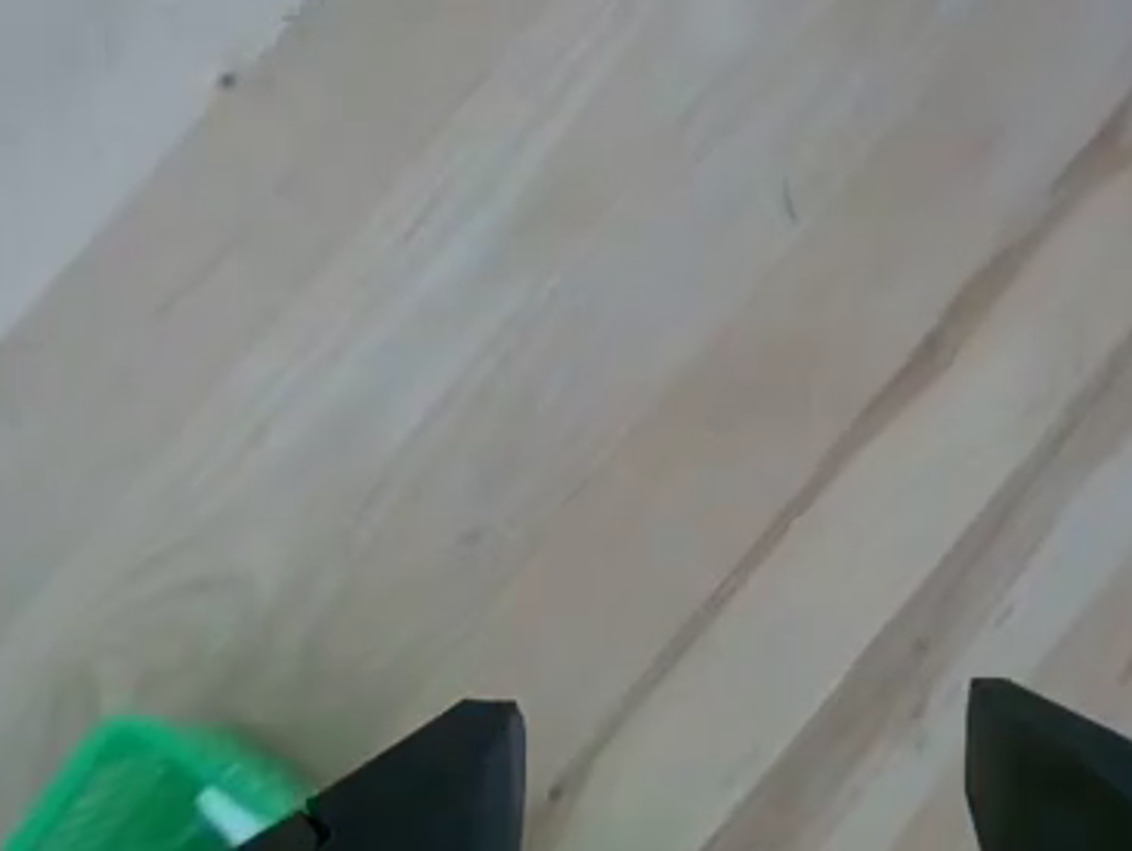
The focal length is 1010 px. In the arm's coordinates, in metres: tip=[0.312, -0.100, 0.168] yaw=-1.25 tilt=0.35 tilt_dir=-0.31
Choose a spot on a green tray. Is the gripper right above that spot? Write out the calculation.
Green tray: pixel (162, 793)
Spot straight below the gripper: (556, 563)
Error right in the image ~ -0.101 m
Error up in the image ~ -0.052 m
Image right, in the arm's axes = (cos(yaw), sin(yaw)) = (cos(-1.25), sin(-1.25)) = (0.315, -0.949)
Image up, in the arm's axes = (-sin(yaw), cos(yaw)) = (0.949, 0.315)
Move = error right * image right + error up * image up = -0.101 * (0.315, -0.949) + (-0.052) * (0.949, 0.315) = (-0.081, 0.079) m
Target = tip + move = (0.312, -0.100) + (-0.081, 0.079) = (0.231, -0.021) m
Length of the move = sqrt((-0.081)**2 + 0.079**2) = 0.113 m
Lined up (within 0.02 m)? 0.113 >= 0.02, so no
